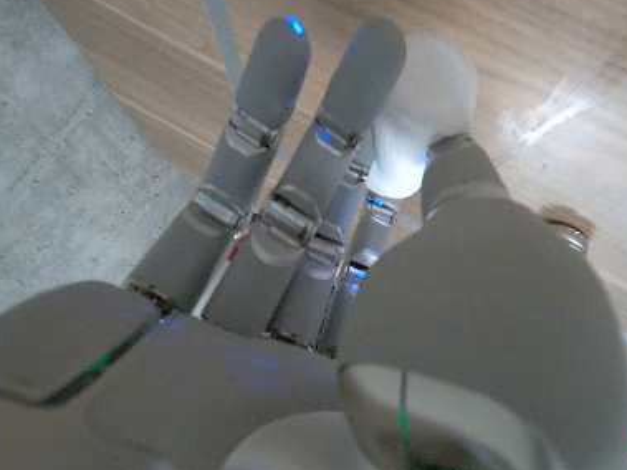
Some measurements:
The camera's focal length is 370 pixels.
How much more remote from the camera is the point at <520, 176> than the point at <379, 5>? Give it in mm.
Answer: 41
is the point at <561, 38> closer than 300 millimetres to the camera
Answer: yes
What depth does the camera see the point at <470, 58> at? Give it in mm.
Answer: 179
Range to the point at <118, 98>? Give it in mm.
Answer: 507
Find the distance between the point at <37, 98> and the camera. Give it in mm.
Answer: 433
Estimate the distance between the camera and the point at <62, 105>. Give it in mm.
Answer: 462
Based on this photo, what's the distance between the point at <62, 105> and the point at <379, 5>? Give it in mm.
Answer: 423
